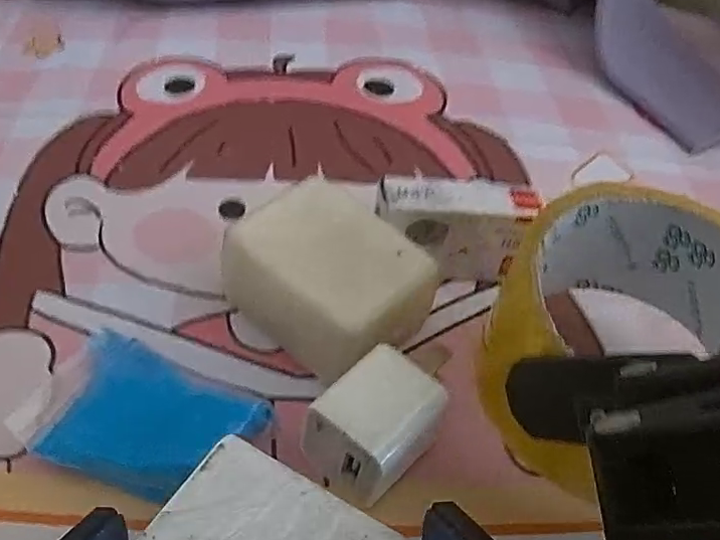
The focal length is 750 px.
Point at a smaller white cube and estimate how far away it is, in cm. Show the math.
Location: (313, 268)
Endpoints: (254, 212), (401, 342)
Span in pixels = √((401 - 254)² + (342 - 212)²) = 196 px
True span ≈ 5.7 cm
Depth = focal length × true span / span in pixels = 750 × 5.7 / 196 = 21.8 cm
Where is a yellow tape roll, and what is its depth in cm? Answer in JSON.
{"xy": [665, 250], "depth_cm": 20.3}
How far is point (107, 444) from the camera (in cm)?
18.9
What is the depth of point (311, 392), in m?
0.22
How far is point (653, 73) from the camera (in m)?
0.33
